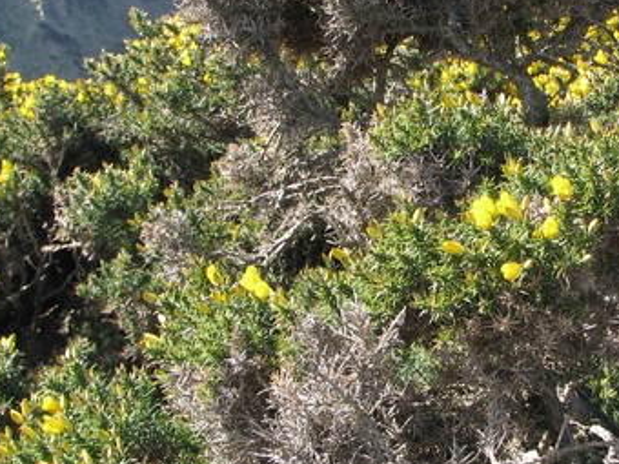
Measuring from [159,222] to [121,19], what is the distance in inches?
974

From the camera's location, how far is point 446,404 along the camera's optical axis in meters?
2.37

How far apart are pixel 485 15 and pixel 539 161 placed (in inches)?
55.4

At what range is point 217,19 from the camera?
13.1 feet

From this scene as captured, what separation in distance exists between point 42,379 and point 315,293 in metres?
1.13

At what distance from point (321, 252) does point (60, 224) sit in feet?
5.61

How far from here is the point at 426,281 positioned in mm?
2363

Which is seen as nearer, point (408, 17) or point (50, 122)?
point (408, 17)

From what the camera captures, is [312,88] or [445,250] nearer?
[445,250]

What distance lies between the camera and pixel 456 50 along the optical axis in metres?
3.97

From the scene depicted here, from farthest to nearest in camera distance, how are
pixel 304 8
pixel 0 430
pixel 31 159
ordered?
pixel 31 159 → pixel 304 8 → pixel 0 430

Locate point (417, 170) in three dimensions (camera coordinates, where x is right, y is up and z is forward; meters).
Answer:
(0.29, 0.17, 2.80)

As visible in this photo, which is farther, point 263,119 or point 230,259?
point 263,119

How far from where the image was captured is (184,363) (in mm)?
2529

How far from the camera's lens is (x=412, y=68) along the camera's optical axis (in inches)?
165

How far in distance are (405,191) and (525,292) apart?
66 centimetres

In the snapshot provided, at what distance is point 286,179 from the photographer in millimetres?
3936

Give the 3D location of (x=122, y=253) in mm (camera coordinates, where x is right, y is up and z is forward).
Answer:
(-722, -90, 4274)

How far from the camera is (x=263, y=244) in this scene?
3559 mm

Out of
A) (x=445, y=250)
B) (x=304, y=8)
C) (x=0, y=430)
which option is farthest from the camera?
(x=304, y=8)

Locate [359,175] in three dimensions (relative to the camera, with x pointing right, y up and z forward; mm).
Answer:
(145, 160, 2988)

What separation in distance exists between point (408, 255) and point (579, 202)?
1.33ft

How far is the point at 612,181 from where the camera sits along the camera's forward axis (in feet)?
7.57
